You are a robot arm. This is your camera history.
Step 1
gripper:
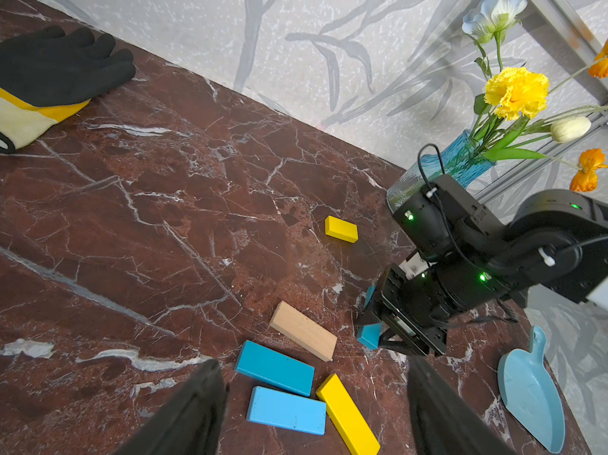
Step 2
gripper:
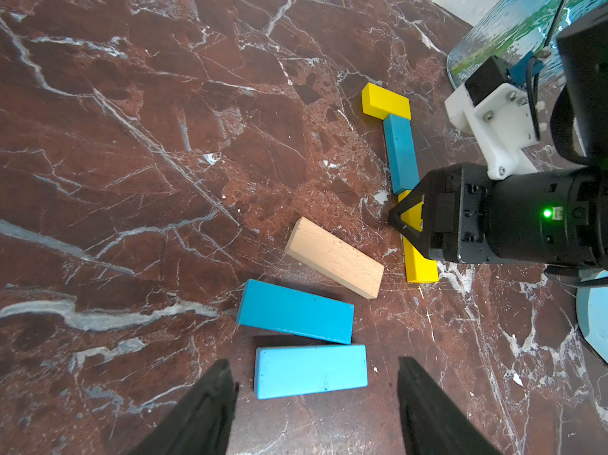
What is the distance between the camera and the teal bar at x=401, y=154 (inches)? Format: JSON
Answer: {"result_in": 11.2}
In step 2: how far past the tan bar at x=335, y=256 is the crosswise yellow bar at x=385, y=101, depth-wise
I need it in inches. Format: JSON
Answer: {"result_in": 3.1}
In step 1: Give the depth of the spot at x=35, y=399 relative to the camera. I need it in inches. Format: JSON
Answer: {"result_in": 8.5}
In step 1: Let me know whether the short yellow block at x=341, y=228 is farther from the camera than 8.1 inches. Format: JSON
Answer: {"result": true}
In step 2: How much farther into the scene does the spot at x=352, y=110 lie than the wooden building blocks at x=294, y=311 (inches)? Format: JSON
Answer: {"result_in": 4.0}
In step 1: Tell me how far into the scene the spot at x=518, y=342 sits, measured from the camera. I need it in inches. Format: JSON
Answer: {"result_in": 21.7}
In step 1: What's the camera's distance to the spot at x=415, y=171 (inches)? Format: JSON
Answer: {"result_in": 21.3}
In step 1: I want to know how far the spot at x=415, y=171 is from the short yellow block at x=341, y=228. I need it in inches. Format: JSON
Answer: {"result_in": 9.0}
